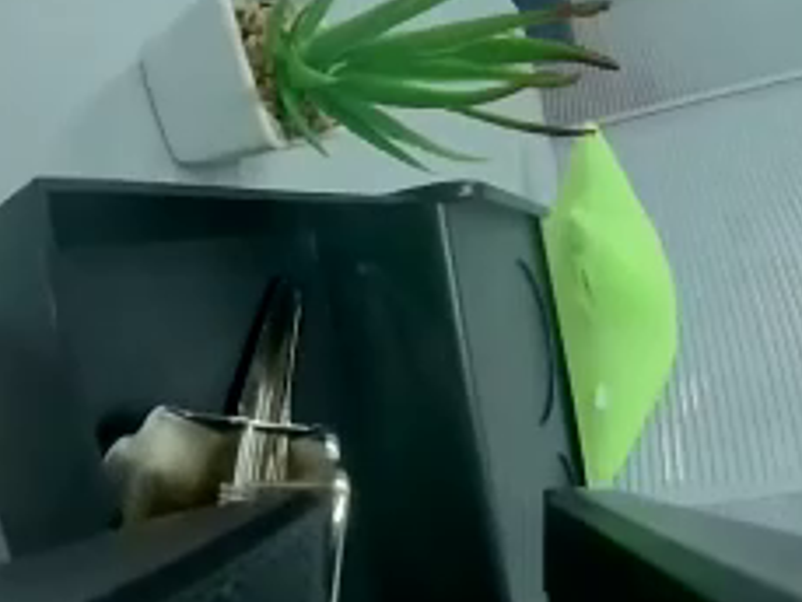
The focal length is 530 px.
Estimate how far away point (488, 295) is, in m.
0.20
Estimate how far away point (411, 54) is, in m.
0.13
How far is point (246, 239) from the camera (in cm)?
16.2
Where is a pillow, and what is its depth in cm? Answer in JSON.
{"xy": [607, 257], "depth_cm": 44.8}
